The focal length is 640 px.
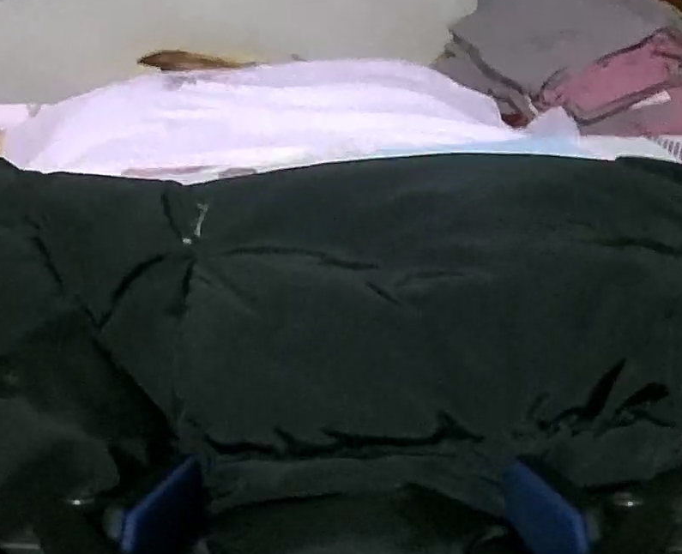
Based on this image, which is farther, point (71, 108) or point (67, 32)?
point (67, 32)

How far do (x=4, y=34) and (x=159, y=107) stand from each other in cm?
117.1

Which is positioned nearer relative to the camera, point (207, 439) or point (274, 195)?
point (207, 439)

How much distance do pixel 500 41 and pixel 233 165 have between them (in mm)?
1125

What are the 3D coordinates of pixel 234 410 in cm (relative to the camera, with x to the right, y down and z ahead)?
(-2.7, 3.3, 15.6)

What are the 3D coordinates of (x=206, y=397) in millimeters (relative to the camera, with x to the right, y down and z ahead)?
(-34, 30, 158)

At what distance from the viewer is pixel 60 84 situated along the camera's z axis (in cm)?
152.8

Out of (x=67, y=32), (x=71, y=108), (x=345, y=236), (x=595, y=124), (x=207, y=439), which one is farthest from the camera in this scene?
(x=67, y=32)

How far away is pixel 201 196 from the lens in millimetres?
192

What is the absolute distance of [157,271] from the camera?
0.584ft

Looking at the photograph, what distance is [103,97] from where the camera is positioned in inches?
25.64

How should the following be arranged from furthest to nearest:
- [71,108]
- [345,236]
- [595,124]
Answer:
[595,124]
[71,108]
[345,236]

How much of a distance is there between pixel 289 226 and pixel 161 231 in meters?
0.039

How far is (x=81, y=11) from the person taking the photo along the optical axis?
1.467 m

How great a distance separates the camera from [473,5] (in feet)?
5.661

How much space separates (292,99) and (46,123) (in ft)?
1.006

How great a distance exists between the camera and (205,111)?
0.599 m

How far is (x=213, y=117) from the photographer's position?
0.585m

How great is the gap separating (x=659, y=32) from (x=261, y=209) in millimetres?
1324

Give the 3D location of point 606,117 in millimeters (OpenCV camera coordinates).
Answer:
(523, -323, 1165)

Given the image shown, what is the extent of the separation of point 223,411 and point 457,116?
0.509 metres

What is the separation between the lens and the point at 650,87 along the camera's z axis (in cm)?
116.4

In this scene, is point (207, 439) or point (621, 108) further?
point (621, 108)
